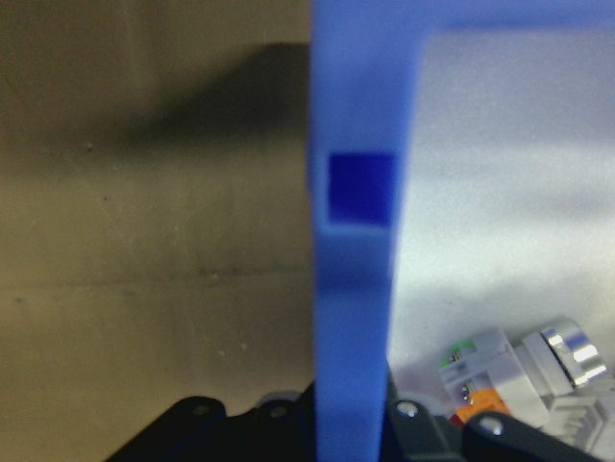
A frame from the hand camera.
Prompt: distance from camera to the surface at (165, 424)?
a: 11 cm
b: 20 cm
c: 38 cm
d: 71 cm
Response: a

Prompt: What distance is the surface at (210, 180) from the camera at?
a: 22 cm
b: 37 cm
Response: a

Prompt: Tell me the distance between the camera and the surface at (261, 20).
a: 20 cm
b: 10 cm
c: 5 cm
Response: a

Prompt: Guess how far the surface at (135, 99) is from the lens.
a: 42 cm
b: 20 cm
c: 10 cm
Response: b

